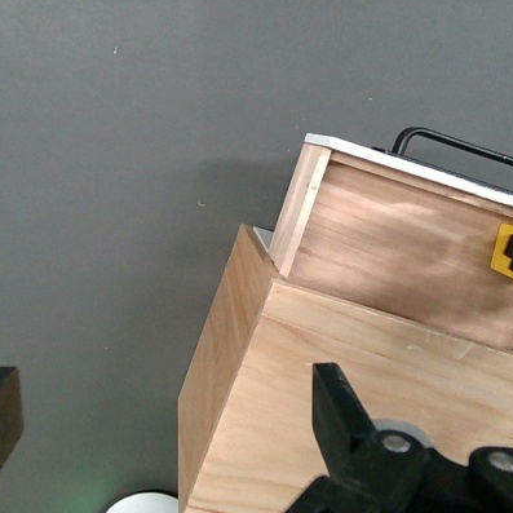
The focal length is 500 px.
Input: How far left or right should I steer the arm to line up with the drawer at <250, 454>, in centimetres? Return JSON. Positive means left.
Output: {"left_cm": -5.5}
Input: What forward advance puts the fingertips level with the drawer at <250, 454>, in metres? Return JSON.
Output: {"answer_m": 0.270}
